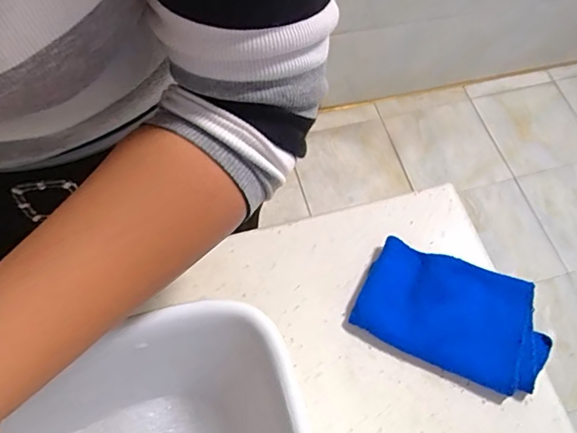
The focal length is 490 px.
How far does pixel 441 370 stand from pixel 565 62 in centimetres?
132.6

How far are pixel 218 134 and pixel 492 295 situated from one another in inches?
11.07

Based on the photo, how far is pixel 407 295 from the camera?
40.6cm

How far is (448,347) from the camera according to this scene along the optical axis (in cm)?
38.8

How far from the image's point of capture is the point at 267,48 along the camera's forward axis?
0.727 feet

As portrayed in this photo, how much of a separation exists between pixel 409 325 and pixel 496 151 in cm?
114.1

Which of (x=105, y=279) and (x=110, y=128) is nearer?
(x=105, y=279)

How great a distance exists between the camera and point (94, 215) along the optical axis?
0.729 ft

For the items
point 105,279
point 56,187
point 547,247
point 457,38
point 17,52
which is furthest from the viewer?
point 457,38

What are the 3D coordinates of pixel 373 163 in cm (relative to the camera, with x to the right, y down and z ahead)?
(23.9, -14.8, 136.2)

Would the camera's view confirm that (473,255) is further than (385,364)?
Yes

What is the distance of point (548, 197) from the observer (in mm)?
1268

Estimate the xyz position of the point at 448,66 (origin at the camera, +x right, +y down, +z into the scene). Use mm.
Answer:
(467, -437, 1406)

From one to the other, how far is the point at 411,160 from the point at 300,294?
3.400ft

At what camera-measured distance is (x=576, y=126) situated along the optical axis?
1.407 m

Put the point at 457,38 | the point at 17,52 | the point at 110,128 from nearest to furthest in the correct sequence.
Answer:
the point at 17,52, the point at 110,128, the point at 457,38

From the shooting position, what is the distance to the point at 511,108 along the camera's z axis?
1478 mm

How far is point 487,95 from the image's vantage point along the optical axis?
5.076 ft

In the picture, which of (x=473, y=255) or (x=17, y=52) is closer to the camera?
(x=17, y=52)

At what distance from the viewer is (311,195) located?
129.9cm

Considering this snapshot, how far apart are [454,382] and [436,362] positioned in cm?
2.0

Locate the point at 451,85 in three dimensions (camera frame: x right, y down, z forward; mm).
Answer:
(492, -393, 1447)

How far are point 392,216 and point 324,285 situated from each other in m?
0.094
